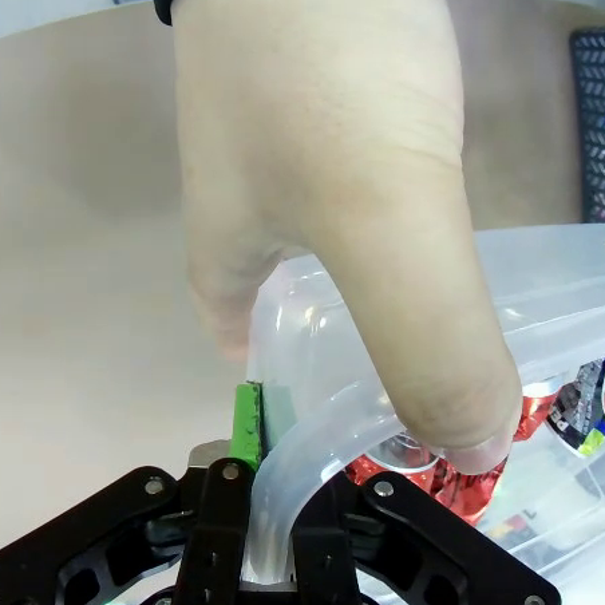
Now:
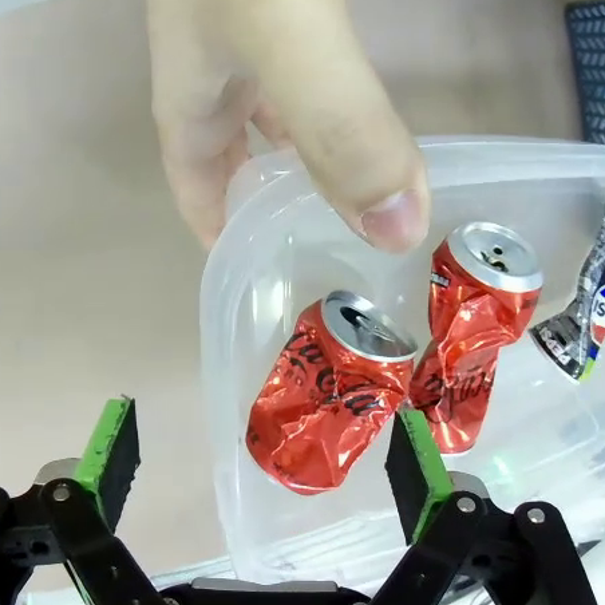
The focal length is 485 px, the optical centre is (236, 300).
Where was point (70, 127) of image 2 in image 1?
[63, 168]
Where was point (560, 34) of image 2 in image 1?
[563, 60]
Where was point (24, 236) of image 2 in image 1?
[18, 282]
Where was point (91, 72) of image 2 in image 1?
[85, 109]
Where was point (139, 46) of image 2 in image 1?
[137, 80]
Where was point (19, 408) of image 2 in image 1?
[17, 450]
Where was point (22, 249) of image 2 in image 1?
[15, 295]
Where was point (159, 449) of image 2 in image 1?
hidden
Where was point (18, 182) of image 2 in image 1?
[9, 226]
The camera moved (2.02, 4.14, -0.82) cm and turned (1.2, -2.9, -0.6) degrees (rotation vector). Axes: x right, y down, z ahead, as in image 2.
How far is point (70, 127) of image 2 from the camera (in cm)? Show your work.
Match in image 1: (63, 168)
Lens distortion: too large to triangulate
Depth ~ 32.4 cm
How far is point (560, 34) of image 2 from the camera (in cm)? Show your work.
Match in image 1: (563, 60)
Lens distortion: too large to triangulate
Depth ~ 36.2 cm
